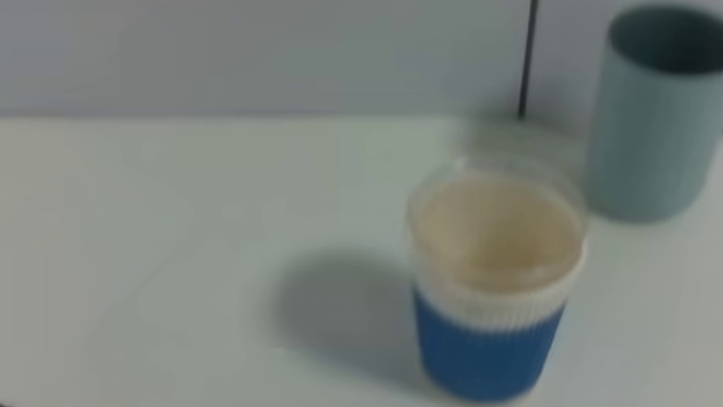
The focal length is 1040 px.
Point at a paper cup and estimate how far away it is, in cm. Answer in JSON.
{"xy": [498, 223], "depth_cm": 46.7}
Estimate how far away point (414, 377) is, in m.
0.48
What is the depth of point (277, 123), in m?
0.66
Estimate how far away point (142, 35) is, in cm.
64.3
